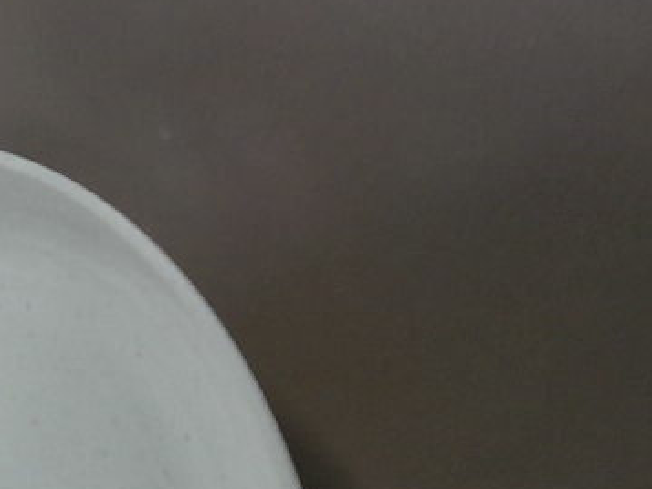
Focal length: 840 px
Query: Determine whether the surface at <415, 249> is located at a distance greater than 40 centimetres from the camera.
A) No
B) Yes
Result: A)
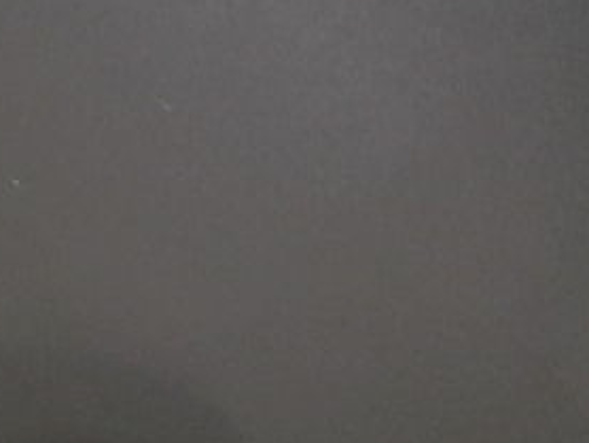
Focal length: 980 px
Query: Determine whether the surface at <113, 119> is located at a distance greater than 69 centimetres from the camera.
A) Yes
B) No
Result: B)
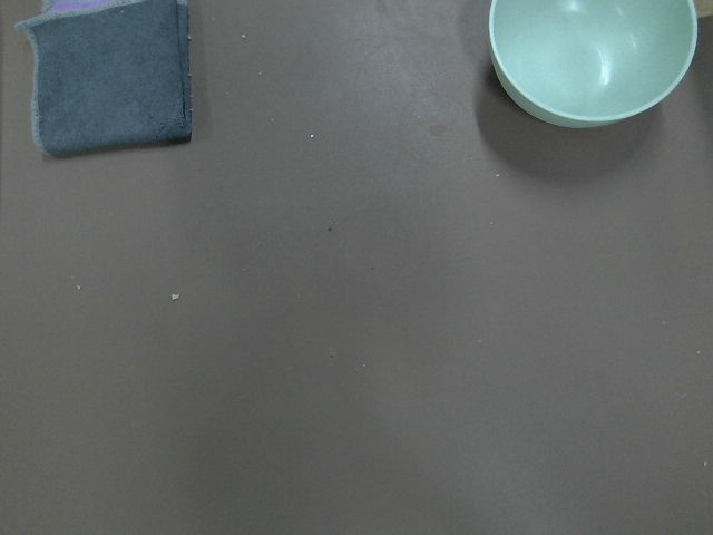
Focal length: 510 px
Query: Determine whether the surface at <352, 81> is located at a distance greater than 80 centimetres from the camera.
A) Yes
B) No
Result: B)
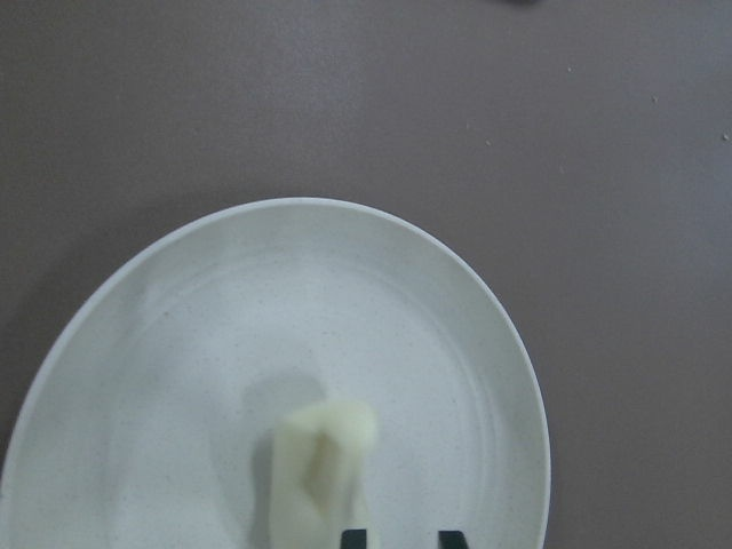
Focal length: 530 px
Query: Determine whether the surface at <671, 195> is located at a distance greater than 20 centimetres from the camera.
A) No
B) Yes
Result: B)
